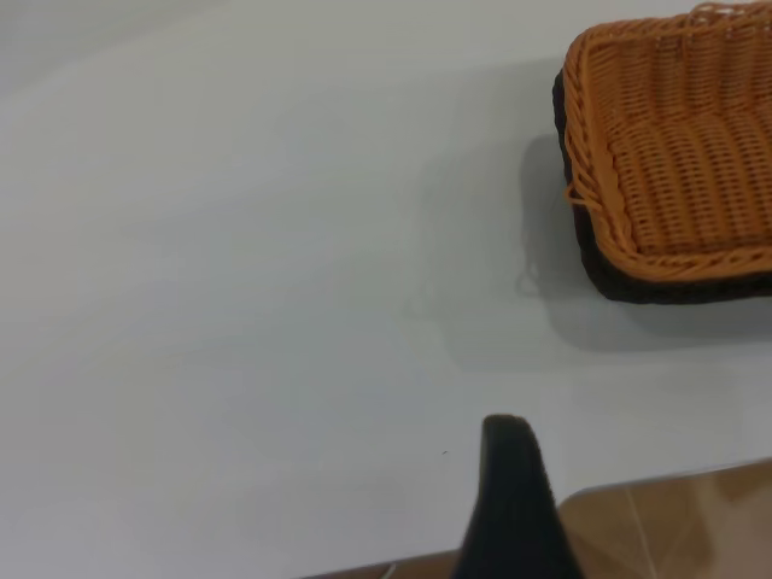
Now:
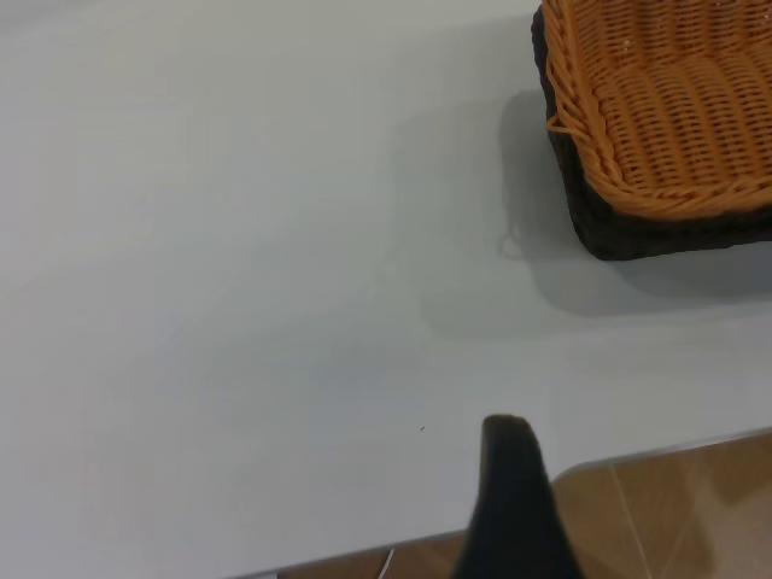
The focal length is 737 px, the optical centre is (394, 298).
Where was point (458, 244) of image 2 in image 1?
[480, 281]
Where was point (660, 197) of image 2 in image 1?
[663, 264]
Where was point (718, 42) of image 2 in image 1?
[726, 103]
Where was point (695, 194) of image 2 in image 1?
[695, 262]
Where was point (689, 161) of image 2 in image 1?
[694, 216]
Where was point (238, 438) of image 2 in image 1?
[280, 457]
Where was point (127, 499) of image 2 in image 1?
[182, 511]
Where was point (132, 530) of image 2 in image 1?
[187, 538]
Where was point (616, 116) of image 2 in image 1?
[629, 171]
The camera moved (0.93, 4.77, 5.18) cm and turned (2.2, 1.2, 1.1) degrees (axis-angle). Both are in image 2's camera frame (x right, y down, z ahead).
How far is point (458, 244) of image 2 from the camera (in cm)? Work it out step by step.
Match in image 1: (480, 281)
Lens distortion: small
With the camera's turn undone = (480, 281) rotated by (-2.2, -1.2, -1.1) degrees = (464, 308)
Shift in y = 308 - 244 = 64 px
Pixels from centre = 308 - 298 = 10 px
Depth = (focal length × move down - pixels from centre × move ahead) / shift = (737 × 4.77 - 10 × 5.18) / 64 = (3515.49 - 51.8) / 64 = 3463.69 / 64 = 54.1 cm
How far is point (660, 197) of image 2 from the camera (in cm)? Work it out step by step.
Match in image 1: (663, 264)
Lens distortion: small
With the camera's turn undone = (663, 264) rotated by (-2.2, -1.2, -1.1) degrees = (645, 288)
Shift in y = 288 - 197 = 91 px
Pixels from centre = 288 - 298 = -10 px
Depth = (focal length × move down - pixels from centre × move ahead) / shift = (737 × 4.77 - (-10) × 5.18) / 91 = (3515.49 - (-51.8)) / 91 = 3567.29 / 91 = 39.2 cm
